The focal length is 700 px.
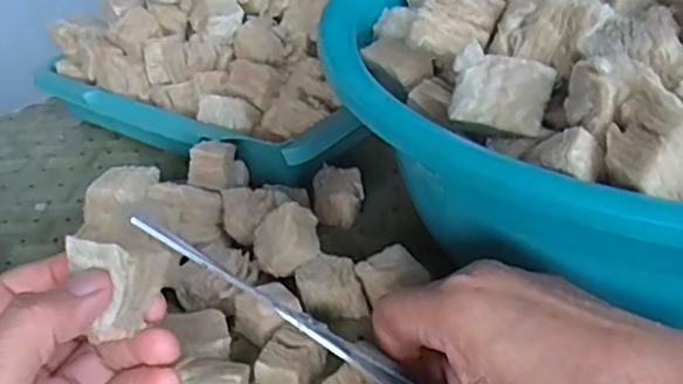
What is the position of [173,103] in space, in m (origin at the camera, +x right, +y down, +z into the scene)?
(-0.112, -0.059, 0.466)

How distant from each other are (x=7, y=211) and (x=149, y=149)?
0.102 meters

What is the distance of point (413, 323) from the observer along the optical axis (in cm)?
25.2

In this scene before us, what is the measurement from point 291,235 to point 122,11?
0.255 metres

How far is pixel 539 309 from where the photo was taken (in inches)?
9.33

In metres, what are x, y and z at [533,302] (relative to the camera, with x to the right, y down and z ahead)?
(0.066, 0.038, 0.239)

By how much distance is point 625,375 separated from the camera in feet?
0.716

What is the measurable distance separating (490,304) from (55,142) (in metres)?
0.402

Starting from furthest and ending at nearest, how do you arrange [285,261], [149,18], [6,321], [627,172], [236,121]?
[149,18] → [236,121] → [285,261] → [627,172] → [6,321]

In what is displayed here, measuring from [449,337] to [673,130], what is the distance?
0.324 ft

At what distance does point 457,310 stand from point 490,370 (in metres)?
0.022

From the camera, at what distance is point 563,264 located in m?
0.269

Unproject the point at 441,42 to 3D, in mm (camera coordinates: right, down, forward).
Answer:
(42, -63, 296)

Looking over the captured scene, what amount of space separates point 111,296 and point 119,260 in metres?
0.012

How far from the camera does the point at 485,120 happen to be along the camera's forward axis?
27.7 cm

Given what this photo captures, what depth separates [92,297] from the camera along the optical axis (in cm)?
22.2

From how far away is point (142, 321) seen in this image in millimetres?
245

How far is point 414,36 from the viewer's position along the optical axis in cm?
29.6

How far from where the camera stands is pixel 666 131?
0.731 feet

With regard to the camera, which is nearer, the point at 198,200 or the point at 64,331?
the point at 64,331

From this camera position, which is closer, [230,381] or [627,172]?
[627,172]

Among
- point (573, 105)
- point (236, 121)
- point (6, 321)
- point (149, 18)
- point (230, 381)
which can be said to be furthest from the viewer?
point (149, 18)
